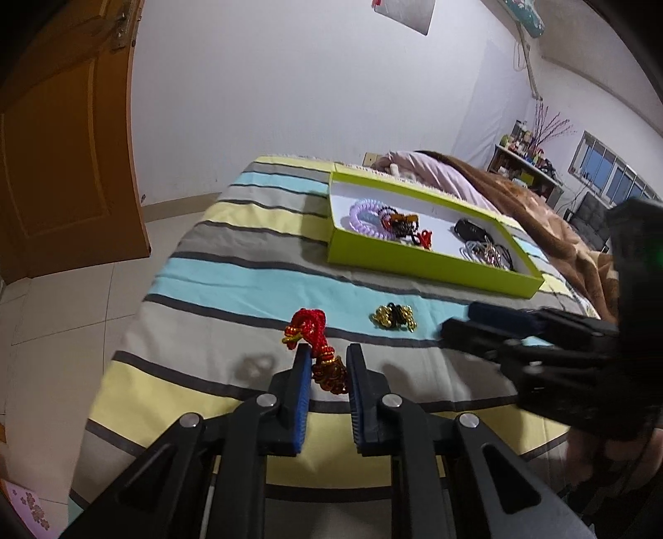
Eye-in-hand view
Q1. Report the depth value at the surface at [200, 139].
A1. 911 mm

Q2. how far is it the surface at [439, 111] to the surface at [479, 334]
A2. 1809 mm

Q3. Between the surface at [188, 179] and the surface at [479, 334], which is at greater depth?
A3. The surface at [188, 179]

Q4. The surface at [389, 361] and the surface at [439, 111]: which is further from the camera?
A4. The surface at [439, 111]

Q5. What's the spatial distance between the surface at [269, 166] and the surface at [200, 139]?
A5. 867 mm

